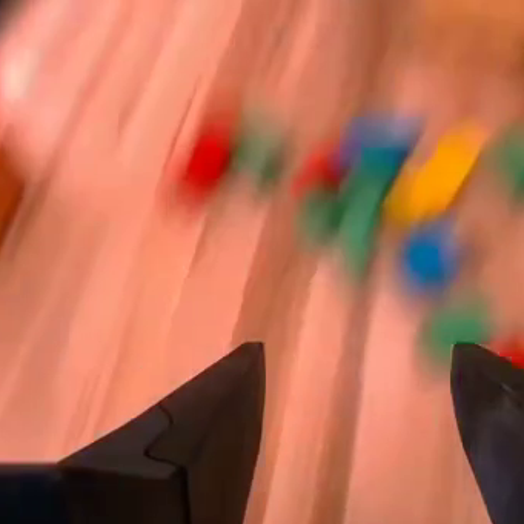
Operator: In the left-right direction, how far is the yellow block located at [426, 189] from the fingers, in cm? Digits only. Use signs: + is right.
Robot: +6.5
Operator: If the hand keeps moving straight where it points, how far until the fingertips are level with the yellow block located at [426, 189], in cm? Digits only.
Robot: 25.5
